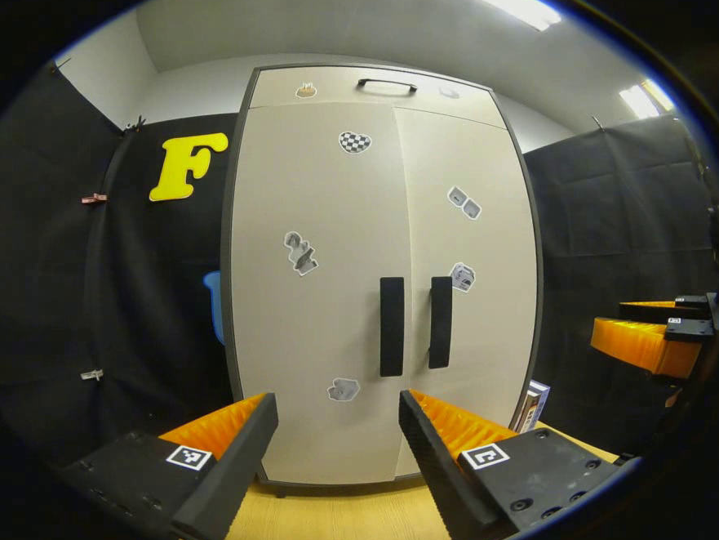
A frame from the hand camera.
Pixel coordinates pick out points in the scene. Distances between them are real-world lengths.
Pixel (x=360, y=344) and pixel (x=389, y=305) are 2.8 in apart.
Pixel (x=293, y=217) and pixel (x=418, y=285) are 7.7 in apart.
Pixel (x=236, y=242) and pixel (x=281, y=278) are 3.4 in apart.
The front-to-back separation from pixel (x=389, y=305) back to pixel (x=220, y=332) is 17.5 in.
Pixel (x=360, y=344) sits 12.5 in from the camera.
From the lens, pixel (x=418, y=285) is about 13.9 in away.
